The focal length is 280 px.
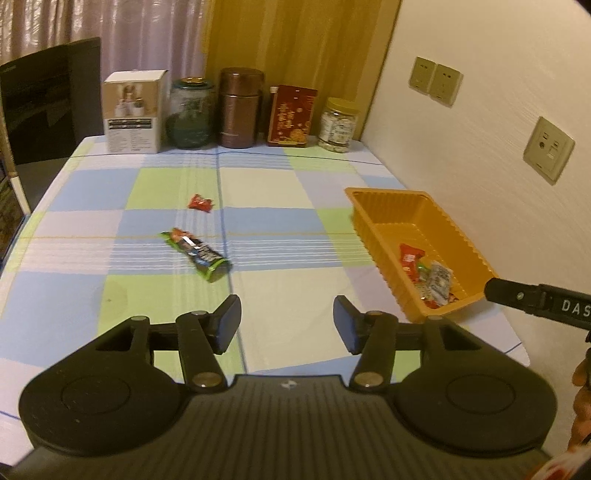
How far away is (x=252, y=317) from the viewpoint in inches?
12.86

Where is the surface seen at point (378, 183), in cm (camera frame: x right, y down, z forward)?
(22.8, -12.4, 65.7)

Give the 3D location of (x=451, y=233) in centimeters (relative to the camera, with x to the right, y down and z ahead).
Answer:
(31.1, 0.1, 46.0)

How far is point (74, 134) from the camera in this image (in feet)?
2.059

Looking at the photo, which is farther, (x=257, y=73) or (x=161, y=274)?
(x=257, y=73)

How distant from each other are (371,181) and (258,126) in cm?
32.8

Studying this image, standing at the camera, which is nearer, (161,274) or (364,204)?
(161,274)

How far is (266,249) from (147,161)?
36.0 centimetres

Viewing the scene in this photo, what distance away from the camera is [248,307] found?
0.336 m

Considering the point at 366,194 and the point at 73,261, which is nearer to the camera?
the point at 73,261

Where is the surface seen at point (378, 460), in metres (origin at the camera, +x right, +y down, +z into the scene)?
(0.017, 0.041, 0.035)

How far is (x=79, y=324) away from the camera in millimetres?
254

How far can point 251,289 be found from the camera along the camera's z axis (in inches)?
14.14

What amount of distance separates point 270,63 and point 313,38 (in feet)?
0.453

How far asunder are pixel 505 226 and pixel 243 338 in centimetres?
48.6

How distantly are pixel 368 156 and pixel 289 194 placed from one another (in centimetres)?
35.4

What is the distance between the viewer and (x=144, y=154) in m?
0.569

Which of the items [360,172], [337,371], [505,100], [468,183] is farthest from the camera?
[360,172]

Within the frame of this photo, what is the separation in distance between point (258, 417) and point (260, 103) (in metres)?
0.684

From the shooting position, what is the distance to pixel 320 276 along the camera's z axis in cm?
39.8

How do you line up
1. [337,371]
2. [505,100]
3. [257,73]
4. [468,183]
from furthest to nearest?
[257,73] > [468,183] > [505,100] > [337,371]

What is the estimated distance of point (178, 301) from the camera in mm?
321

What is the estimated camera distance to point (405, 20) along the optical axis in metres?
0.553
